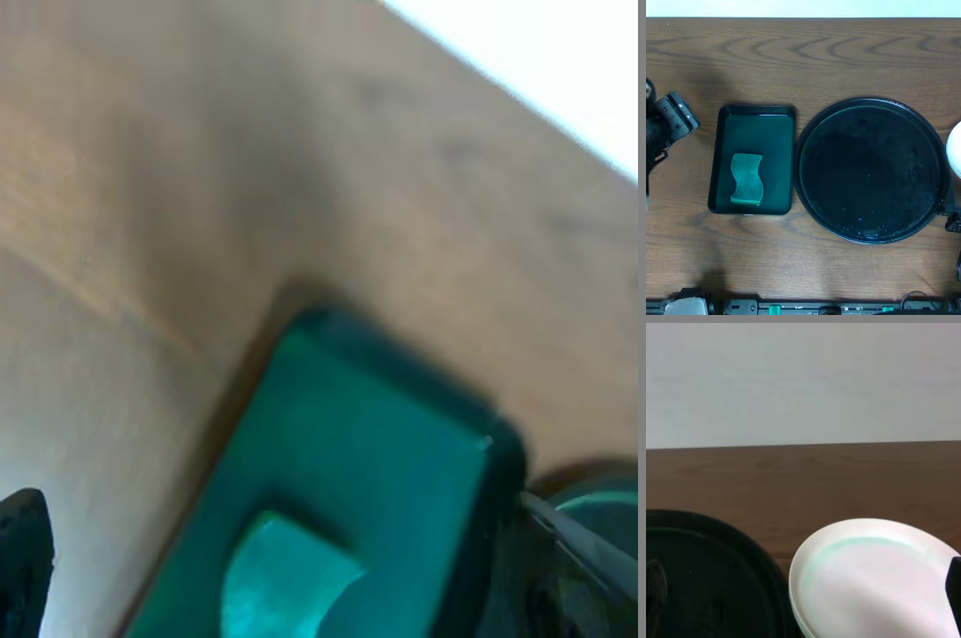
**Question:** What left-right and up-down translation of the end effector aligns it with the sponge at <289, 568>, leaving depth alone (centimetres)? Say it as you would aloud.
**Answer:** Right by one centimetre / down by nineteen centimetres

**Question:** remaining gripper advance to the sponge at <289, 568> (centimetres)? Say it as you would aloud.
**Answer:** Fifteen centimetres

